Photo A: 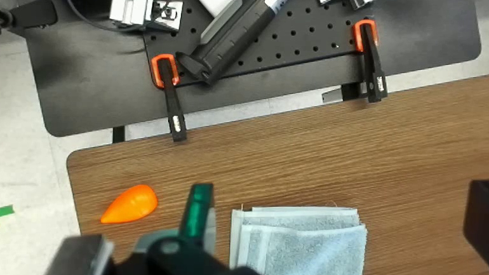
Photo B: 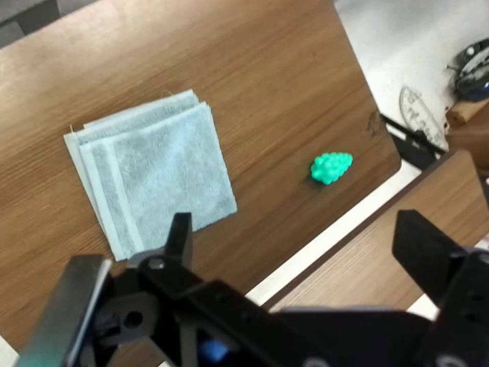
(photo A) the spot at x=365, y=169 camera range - 25.3 inches
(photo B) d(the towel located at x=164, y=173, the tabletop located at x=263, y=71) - 8.0 inches
